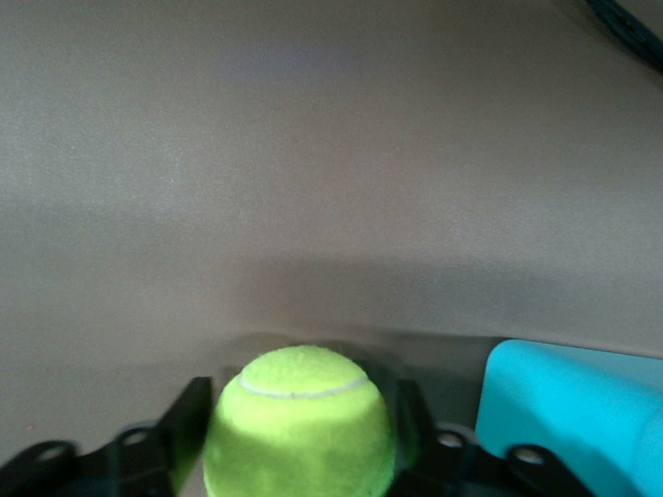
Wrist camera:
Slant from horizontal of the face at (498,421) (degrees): 88
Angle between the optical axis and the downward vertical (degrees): 6
